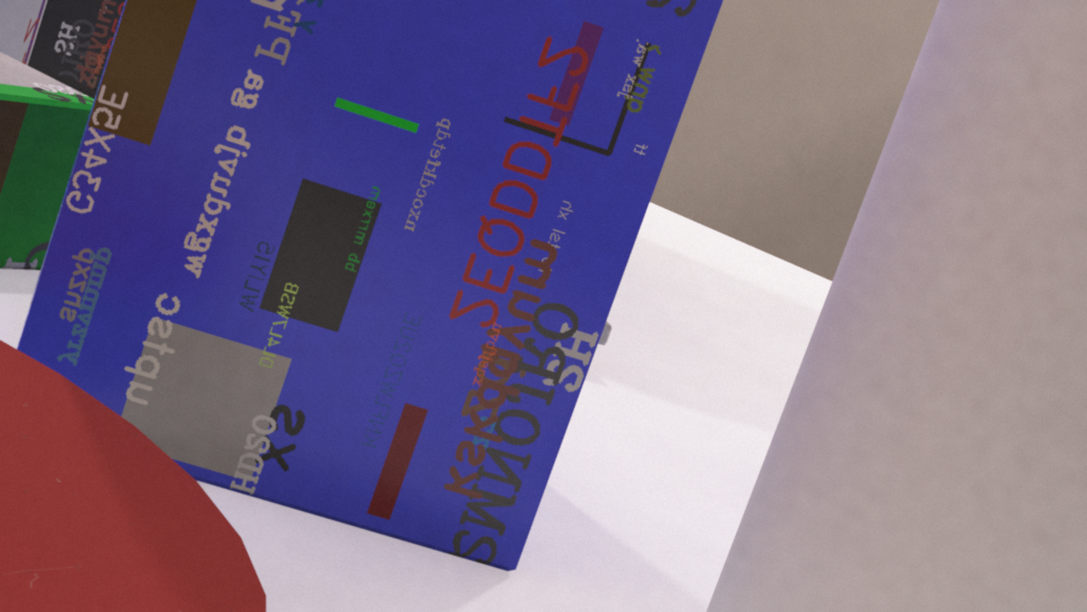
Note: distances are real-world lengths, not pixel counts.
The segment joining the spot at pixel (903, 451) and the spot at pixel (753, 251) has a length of 42 cm.
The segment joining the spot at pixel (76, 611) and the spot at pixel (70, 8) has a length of 35 cm.
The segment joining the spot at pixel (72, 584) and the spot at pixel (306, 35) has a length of 9 cm.
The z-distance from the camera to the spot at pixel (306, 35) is 32 cm.
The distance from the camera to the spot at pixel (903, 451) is 27 cm.
